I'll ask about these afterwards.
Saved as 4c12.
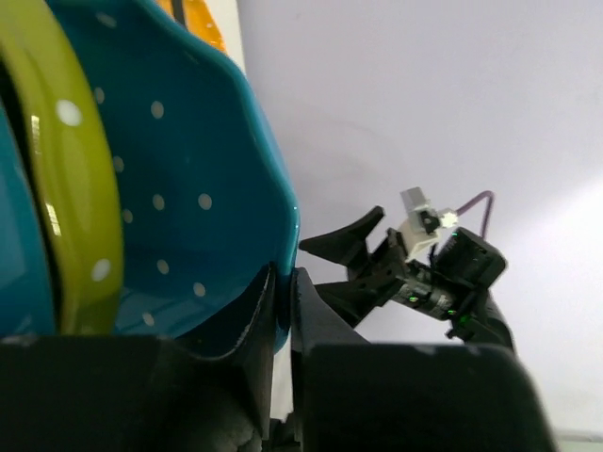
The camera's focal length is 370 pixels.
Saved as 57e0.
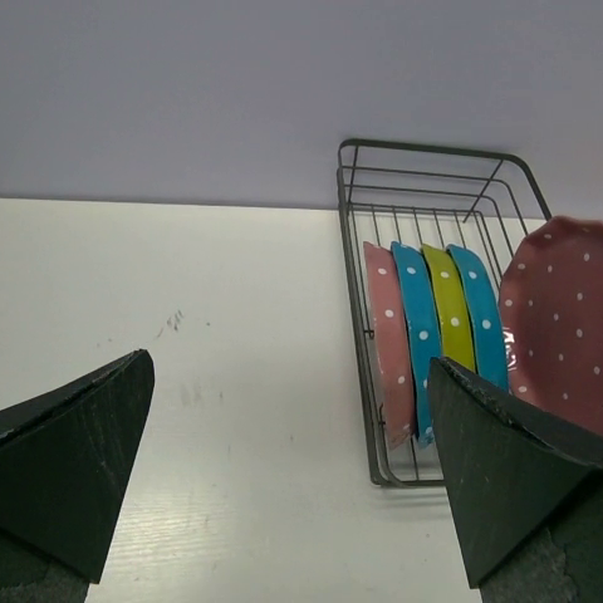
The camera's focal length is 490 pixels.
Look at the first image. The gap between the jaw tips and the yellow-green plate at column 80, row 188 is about 7.9 centimeters.
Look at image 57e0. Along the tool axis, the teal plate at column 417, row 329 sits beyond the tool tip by 15.0 centimeters.
